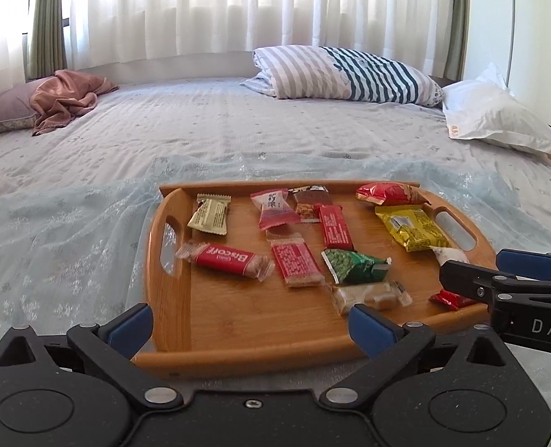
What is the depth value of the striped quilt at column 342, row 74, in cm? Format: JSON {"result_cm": 113.2}
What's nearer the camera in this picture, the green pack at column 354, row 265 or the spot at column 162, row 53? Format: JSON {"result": "green pack at column 354, row 265"}
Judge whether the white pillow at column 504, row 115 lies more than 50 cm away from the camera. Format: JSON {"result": true}
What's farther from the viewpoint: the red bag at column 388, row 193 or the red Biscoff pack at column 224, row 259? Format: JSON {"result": "red bag"}
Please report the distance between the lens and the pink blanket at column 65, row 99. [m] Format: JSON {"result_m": 0.791}
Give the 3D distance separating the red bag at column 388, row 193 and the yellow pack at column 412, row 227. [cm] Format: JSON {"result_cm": 5.3}
